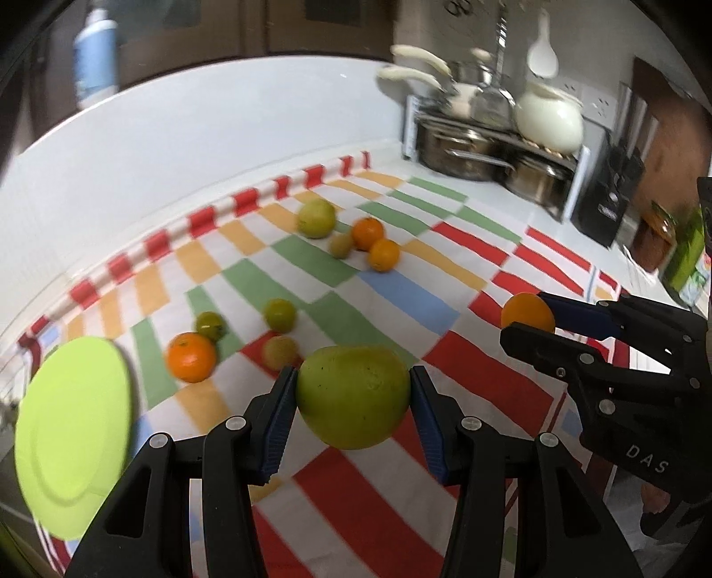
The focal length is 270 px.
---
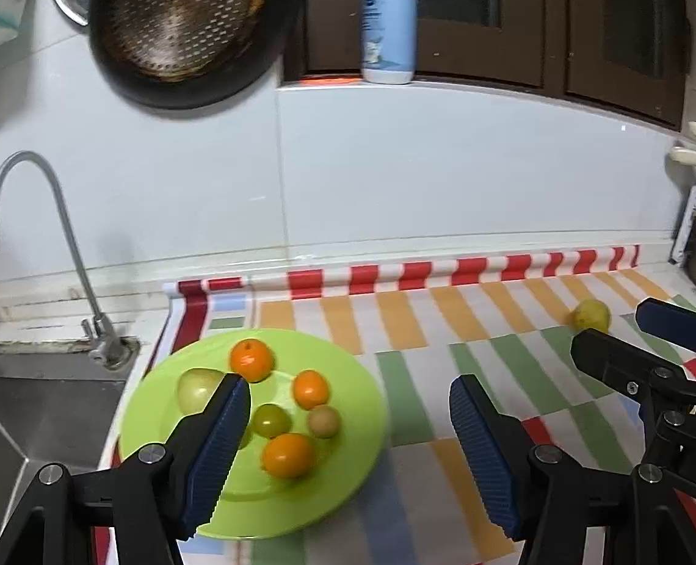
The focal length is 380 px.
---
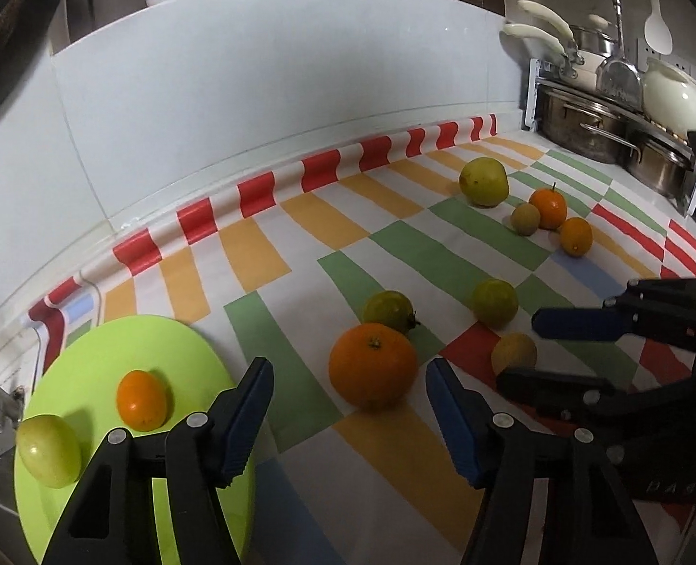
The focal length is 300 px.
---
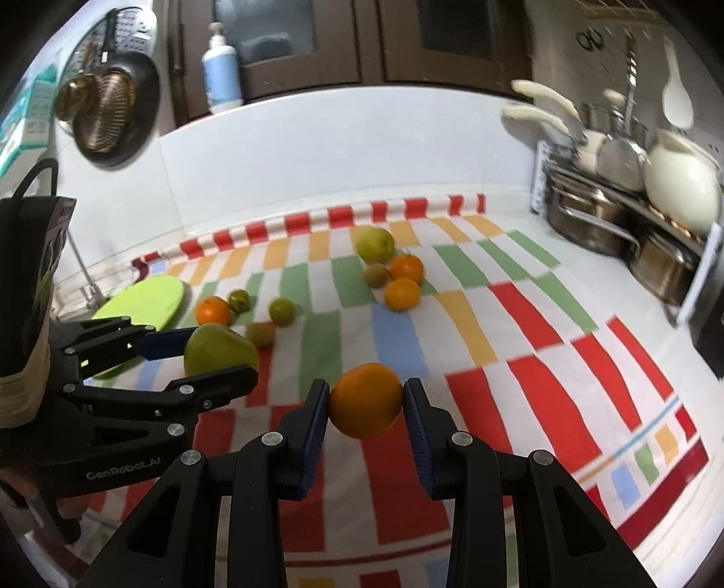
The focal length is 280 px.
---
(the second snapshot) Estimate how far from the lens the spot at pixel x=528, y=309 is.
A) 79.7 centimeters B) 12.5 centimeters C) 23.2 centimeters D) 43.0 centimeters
D)
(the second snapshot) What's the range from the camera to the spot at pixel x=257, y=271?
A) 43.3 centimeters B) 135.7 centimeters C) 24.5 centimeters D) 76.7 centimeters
A)
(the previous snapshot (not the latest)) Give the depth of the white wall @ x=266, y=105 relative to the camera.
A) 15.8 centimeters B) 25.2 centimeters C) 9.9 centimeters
B)
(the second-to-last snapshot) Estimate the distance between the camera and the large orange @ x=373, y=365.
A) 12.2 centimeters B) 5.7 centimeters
A)
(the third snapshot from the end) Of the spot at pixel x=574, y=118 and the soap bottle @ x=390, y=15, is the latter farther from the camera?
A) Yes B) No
B)
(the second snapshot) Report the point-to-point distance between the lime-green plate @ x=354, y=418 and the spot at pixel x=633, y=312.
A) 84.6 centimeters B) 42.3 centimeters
B)
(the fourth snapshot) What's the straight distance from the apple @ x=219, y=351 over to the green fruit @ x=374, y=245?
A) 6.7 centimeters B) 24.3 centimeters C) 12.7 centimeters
B)
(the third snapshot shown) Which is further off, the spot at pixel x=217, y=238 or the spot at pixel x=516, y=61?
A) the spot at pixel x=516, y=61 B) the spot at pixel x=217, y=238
A)
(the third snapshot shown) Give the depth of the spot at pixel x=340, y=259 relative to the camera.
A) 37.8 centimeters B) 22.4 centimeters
B)
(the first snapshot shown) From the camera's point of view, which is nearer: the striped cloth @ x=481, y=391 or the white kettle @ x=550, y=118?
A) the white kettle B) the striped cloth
B)
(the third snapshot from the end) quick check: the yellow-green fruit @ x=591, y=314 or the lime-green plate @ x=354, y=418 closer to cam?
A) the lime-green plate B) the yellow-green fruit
A)
